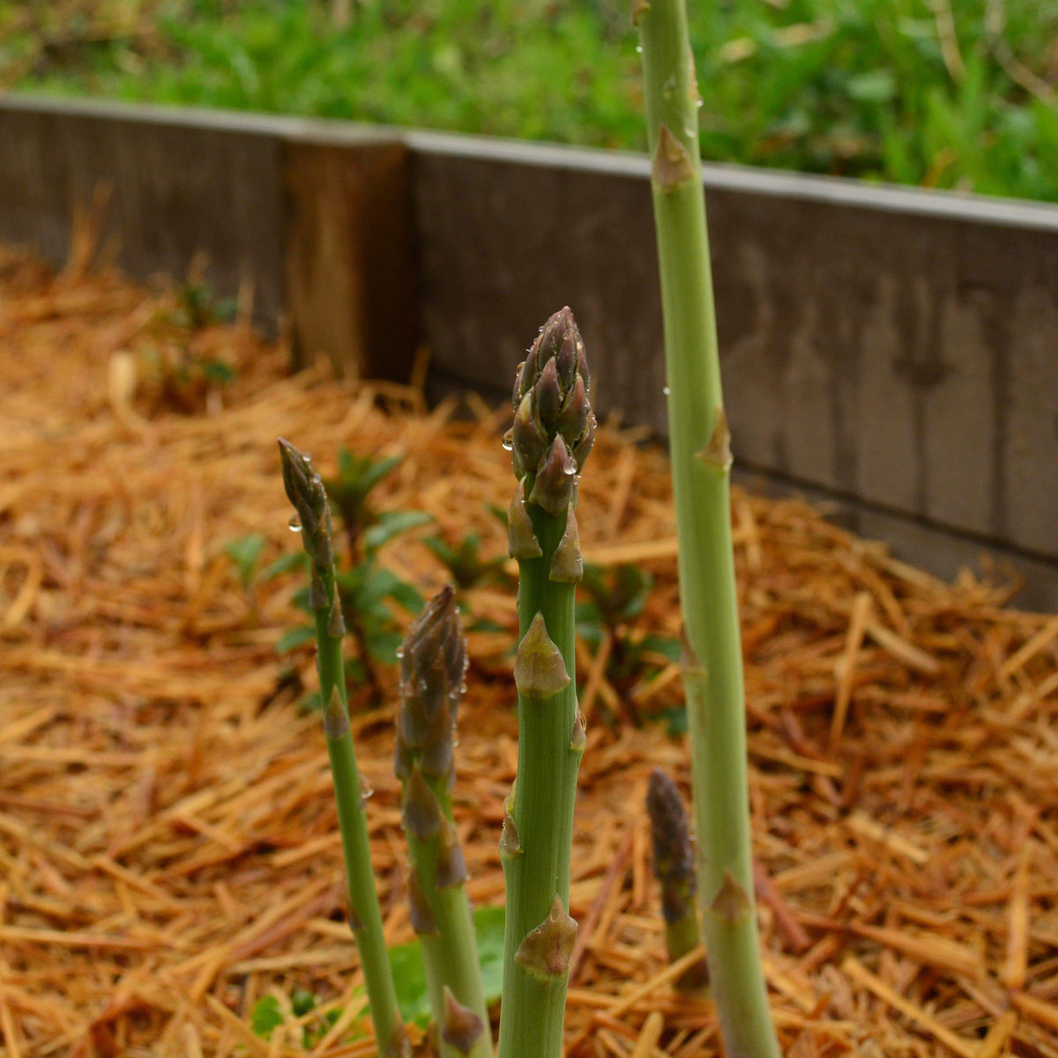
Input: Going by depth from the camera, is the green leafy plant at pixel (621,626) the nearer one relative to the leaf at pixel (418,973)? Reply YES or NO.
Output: NO
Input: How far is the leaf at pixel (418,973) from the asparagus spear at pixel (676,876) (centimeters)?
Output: 6.8 cm
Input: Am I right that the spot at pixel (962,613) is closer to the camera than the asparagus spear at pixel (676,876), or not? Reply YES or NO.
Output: NO
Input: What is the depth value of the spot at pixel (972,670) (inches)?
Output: 25.1 in
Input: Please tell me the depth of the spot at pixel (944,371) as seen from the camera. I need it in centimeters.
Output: 65.8 cm
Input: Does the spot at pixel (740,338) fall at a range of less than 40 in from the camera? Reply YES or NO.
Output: YES
